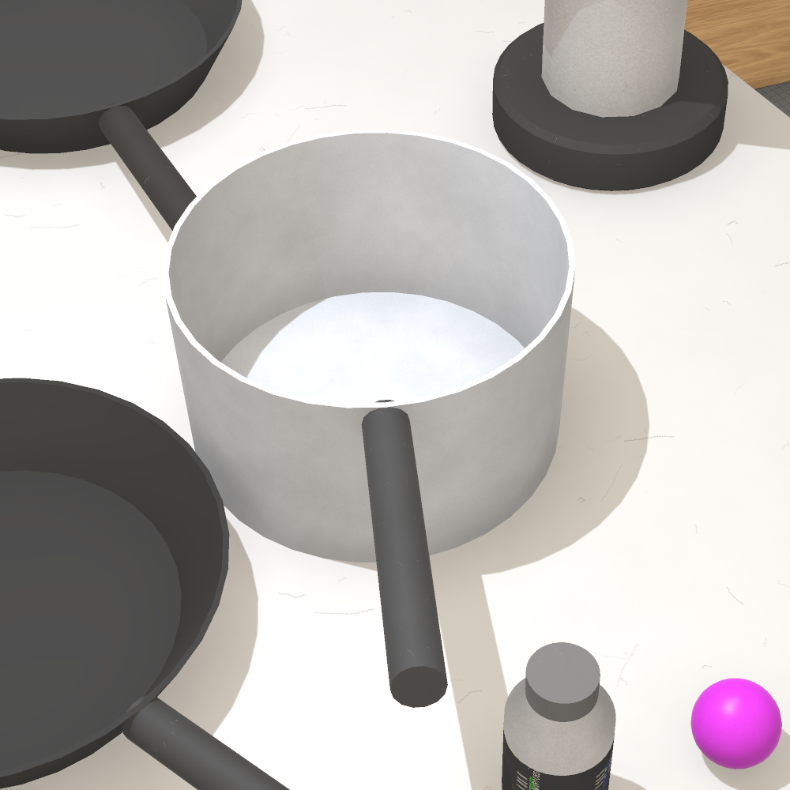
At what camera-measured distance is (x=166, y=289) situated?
885 mm

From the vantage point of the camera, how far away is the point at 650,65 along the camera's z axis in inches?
42.34

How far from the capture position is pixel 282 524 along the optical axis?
0.909 metres

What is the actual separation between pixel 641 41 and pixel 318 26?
0.848 ft

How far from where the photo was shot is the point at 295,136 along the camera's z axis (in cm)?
114.7

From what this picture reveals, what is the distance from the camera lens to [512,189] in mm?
948

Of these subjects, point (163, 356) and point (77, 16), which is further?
point (77, 16)

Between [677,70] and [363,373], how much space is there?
27.8 cm

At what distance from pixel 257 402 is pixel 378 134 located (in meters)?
0.190

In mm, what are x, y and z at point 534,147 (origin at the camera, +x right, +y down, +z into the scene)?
(83, -147, 1099)

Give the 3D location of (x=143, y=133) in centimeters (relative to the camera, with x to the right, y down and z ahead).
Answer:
(-14.6, -15.1, 107.1)

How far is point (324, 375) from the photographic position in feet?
3.274

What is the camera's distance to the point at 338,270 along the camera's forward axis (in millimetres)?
1028

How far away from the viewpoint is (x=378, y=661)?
873 mm

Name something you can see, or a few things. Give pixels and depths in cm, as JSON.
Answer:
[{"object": "bottle", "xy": [558, 724], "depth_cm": 74.8}, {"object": "ball", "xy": [736, 724], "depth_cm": 80.2}]

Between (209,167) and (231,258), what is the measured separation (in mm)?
167

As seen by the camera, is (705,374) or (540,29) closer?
(705,374)
